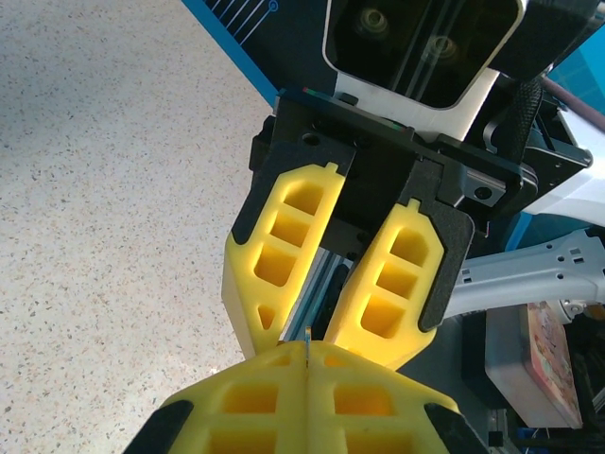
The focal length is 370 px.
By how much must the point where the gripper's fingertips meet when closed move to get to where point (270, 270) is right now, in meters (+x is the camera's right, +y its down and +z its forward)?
(-0.011, -0.021, 0.018)

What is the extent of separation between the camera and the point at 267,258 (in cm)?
11.0

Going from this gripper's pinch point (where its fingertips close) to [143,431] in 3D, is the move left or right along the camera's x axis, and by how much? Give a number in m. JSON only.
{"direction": "left", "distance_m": 0.025}

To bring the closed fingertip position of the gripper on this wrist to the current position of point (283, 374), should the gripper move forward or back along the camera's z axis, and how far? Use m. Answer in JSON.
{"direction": "back", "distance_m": 0.020}

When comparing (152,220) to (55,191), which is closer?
(55,191)

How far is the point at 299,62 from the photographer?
2.159 ft

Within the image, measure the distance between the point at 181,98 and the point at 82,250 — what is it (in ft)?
0.860

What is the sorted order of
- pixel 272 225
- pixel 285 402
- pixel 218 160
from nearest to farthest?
pixel 285 402 → pixel 272 225 → pixel 218 160

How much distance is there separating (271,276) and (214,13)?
0.689 meters

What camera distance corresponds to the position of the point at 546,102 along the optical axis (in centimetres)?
22.7

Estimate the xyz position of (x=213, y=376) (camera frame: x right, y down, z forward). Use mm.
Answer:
(-17, 29, 71)

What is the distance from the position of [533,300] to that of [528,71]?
1.185 feet

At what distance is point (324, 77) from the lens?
2.156 ft

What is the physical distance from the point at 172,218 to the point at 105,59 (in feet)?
0.716

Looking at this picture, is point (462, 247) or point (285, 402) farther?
point (462, 247)

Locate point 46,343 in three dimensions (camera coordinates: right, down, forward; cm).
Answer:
(-21.4, 9.8, 30.4)

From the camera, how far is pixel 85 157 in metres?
0.387

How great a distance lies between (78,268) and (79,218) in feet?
0.166

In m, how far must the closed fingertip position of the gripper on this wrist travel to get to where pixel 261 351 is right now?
0.013

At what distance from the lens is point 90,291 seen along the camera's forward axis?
34.1cm

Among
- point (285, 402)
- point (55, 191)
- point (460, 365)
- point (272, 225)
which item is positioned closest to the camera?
point (285, 402)

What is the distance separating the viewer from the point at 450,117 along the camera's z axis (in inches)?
5.18

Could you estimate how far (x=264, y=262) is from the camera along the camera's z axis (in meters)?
0.111

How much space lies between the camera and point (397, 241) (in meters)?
0.118

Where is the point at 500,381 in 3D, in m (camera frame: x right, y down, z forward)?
(0.359, 0.281, 0.660)

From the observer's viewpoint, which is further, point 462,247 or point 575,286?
point 575,286

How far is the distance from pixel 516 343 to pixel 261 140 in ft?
2.237
